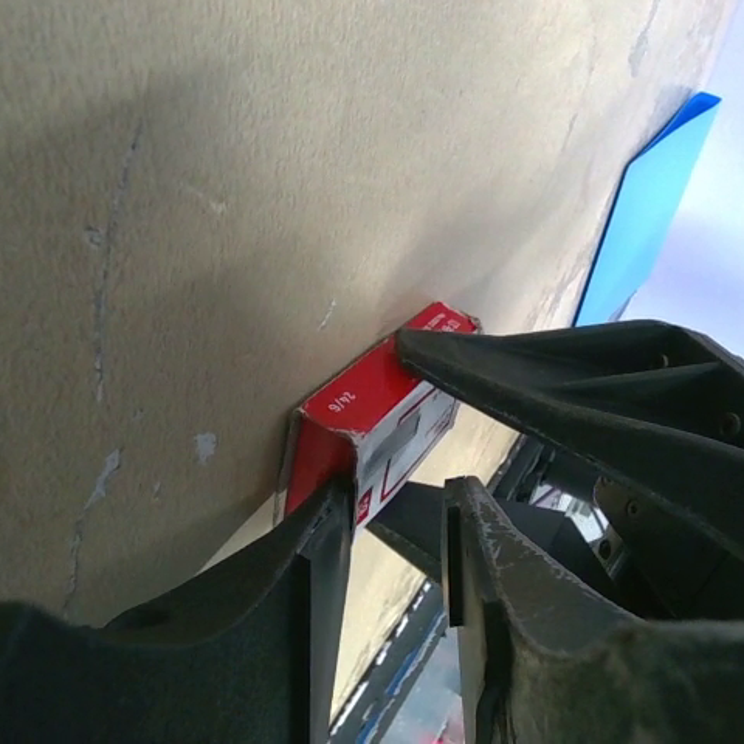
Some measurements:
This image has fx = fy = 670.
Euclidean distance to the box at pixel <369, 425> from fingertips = 0.7 inches.
